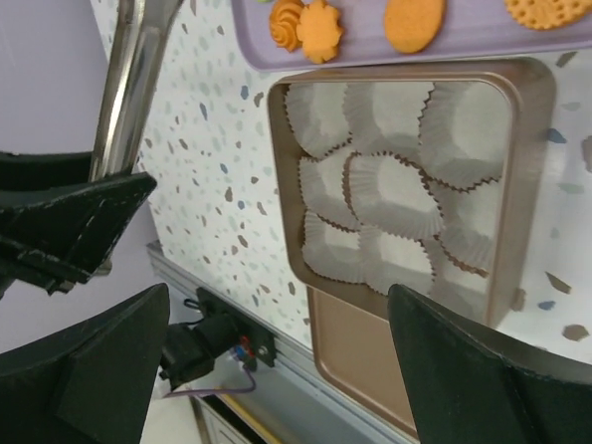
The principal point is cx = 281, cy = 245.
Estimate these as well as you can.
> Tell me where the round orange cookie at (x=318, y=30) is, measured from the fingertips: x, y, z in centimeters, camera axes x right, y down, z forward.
(3.0, -18.1, 14.5)
